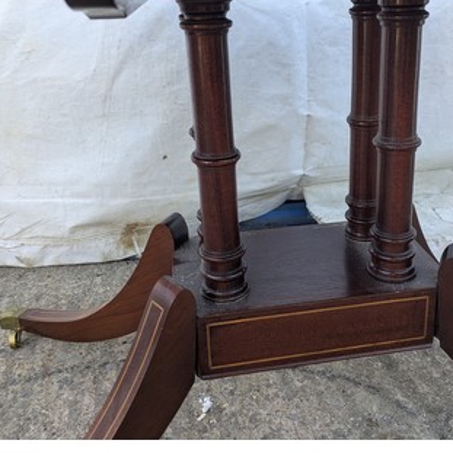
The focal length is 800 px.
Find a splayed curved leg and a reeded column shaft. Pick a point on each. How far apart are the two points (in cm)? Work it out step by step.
Splayed curved leg: at (117, 306), depth ~ 125.9 cm
Reeded column shaft: at (213, 143), depth ~ 99.1 cm
Gap across the image ~ 29.8 cm
Depth gap = 125.9 - 99.1 = 26.8 cm
Total distance = sqrt(gap across the image**2 + depth gap**2) = sqrt(29.8**2 + 26.8**2) = 40.1 cm
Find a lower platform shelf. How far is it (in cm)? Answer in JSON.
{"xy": [309, 303], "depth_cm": 103.9}
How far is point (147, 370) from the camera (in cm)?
96.7
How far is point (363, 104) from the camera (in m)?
1.20
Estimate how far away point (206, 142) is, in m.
0.99
